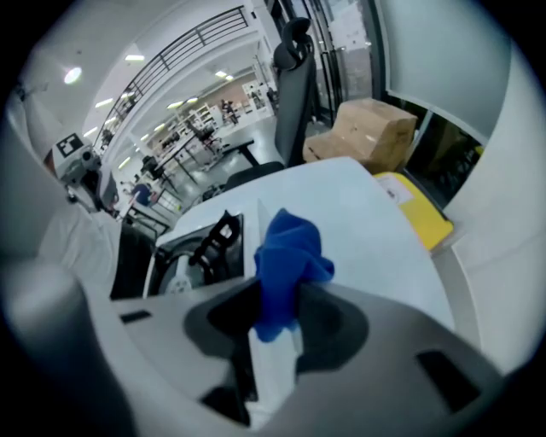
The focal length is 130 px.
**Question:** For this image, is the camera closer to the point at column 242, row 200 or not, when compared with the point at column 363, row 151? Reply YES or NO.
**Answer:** YES.

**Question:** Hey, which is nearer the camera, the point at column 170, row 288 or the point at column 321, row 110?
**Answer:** The point at column 170, row 288.

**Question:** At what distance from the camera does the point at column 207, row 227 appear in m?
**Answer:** 0.186 m.

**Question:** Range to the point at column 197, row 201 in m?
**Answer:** 1.734 m.

